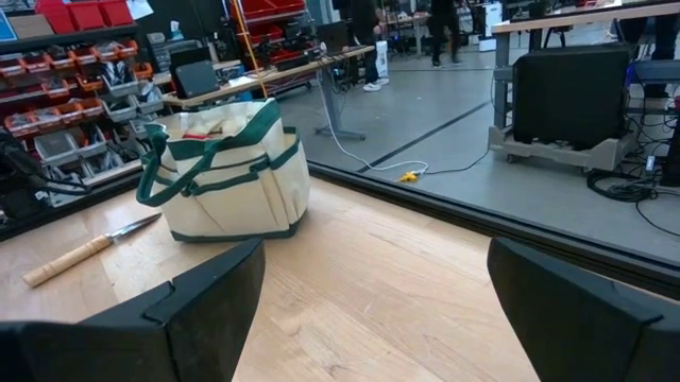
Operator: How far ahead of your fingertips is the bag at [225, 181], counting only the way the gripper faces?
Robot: 240 mm.
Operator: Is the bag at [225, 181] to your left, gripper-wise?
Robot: Yes.
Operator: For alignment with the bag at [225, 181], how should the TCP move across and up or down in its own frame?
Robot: Left by 130 mm; down by 58 mm.
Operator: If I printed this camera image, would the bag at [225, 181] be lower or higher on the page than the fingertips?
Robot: Higher.
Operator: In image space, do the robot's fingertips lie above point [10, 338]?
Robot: Yes.
